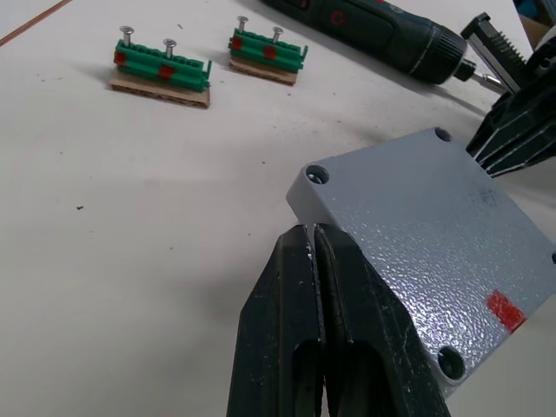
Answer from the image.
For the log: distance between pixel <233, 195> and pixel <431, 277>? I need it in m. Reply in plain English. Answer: roughly 0.089 m
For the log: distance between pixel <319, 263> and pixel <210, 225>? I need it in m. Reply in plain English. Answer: roughly 0.068 m
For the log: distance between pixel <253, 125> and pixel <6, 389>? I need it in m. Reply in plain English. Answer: roughly 0.143 m
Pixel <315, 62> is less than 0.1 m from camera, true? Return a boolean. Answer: False
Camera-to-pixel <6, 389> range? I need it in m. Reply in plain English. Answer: 0.095 m, roughly.
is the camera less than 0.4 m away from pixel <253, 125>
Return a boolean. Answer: True
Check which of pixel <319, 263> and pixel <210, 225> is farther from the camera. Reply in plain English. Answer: Pixel <210, 225>.
